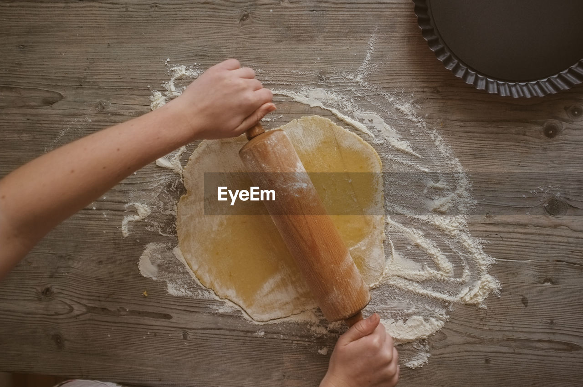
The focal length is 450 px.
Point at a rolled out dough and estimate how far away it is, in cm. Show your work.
Location: (255, 236)
Edge pixels: (189, 264), (379, 170)
Apparent size = sqrt((379 - 189)^2 + (264 - 170)^2) = 212 px
True size ≈ 27.0 cm
Depth = focal length * true size / apparent size = 450 * 27.0 / 212 = 57.3 cm
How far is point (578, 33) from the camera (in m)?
0.544
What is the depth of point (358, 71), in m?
0.582
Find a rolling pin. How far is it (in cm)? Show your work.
Location: (305, 225)
Edge pixels: (253, 127), (356, 321)
Apparent size = sqrt((356 - 253)^2 + (321 - 127)^2) = 220 px
True size ≈ 24.6 cm
Depth = focal length * true size / apparent size = 450 * 24.6 / 220 = 50.3 cm
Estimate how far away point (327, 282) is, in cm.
50.5
